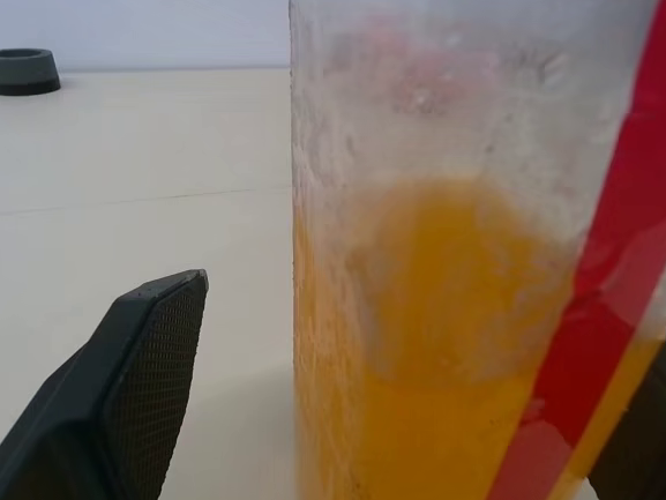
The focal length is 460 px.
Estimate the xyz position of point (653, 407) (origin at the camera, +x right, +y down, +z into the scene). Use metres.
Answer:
(0.046, 0.023, 0.066)

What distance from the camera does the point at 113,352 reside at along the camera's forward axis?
6.4cm

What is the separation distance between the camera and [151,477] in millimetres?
68

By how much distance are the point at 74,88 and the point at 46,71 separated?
0.099 feet

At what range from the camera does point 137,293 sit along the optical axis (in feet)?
0.255

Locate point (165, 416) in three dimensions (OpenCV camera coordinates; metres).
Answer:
(-0.027, 0.027, 0.074)

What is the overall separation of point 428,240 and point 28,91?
0.497m

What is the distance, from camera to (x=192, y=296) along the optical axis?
0.091 metres

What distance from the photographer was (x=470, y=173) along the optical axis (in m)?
0.076

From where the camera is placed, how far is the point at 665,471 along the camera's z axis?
6.5 cm

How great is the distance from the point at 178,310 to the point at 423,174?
0.050 meters

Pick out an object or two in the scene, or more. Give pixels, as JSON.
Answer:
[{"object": "orange drink", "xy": [439, 345]}]

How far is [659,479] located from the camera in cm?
6.5

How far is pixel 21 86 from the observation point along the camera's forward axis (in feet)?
1.403
